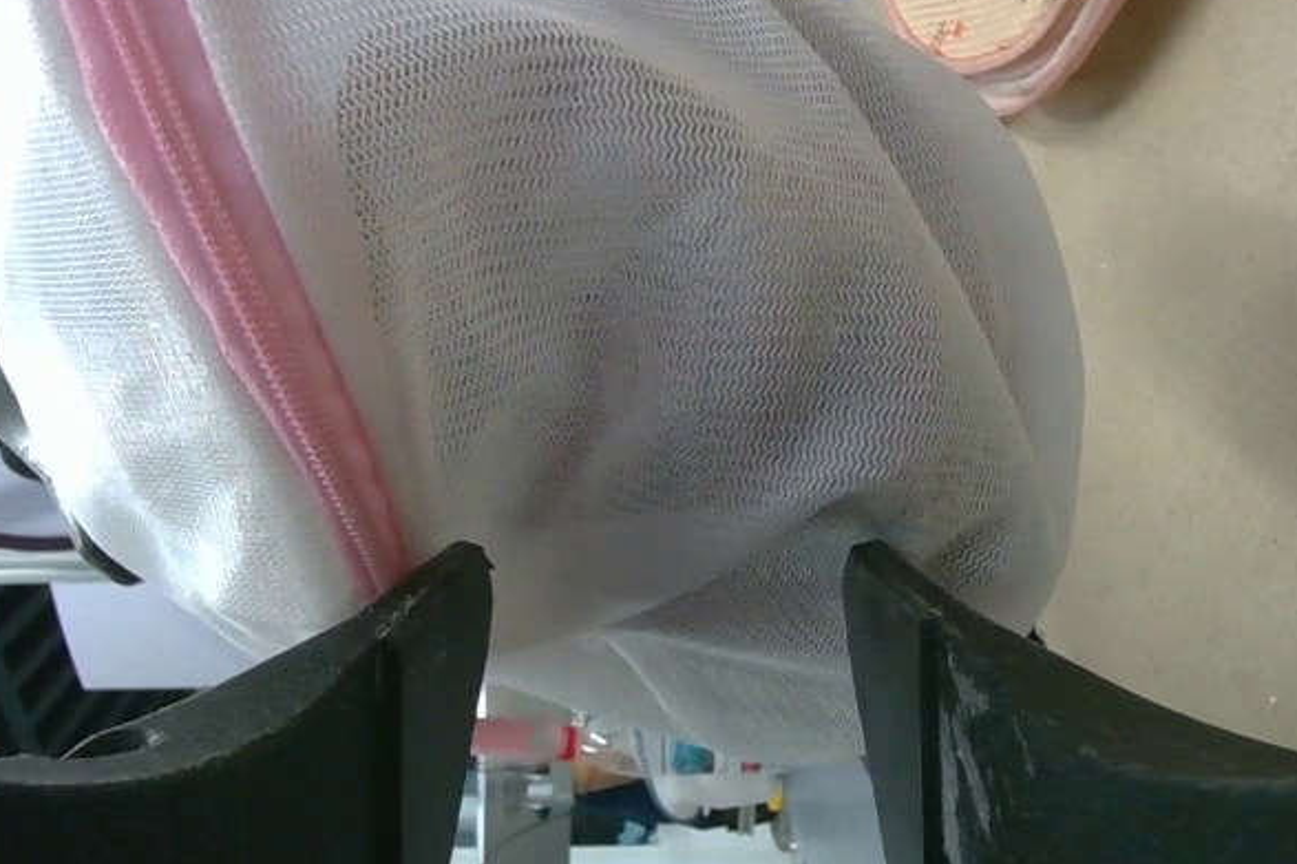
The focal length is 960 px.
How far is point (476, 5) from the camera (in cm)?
11.1
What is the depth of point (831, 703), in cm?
16.5
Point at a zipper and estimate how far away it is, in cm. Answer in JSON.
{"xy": [264, 370], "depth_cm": 11.4}
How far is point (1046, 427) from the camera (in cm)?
15.2
